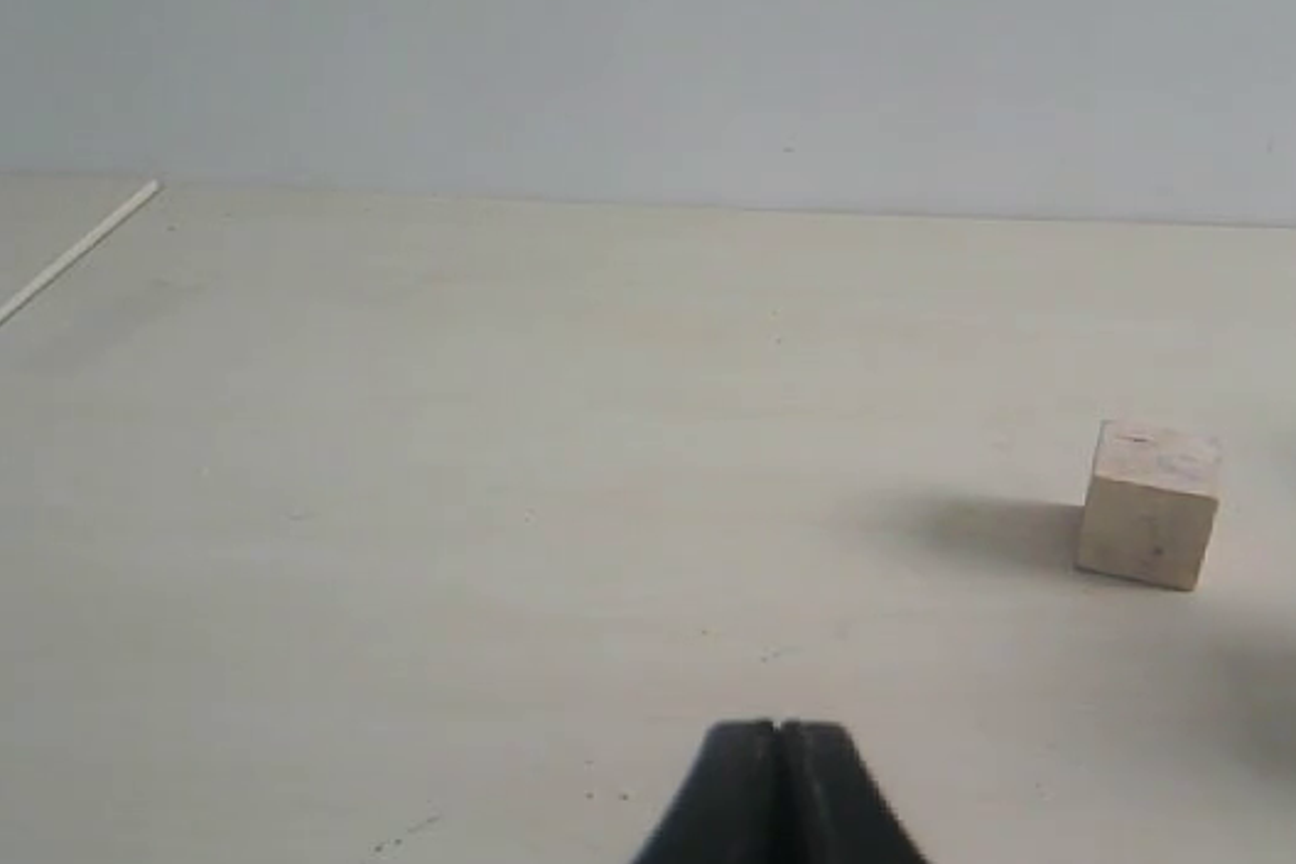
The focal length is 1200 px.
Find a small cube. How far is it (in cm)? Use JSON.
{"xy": [1149, 519], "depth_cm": 39.8}
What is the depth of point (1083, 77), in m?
0.619
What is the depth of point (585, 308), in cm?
57.0
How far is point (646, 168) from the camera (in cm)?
66.1
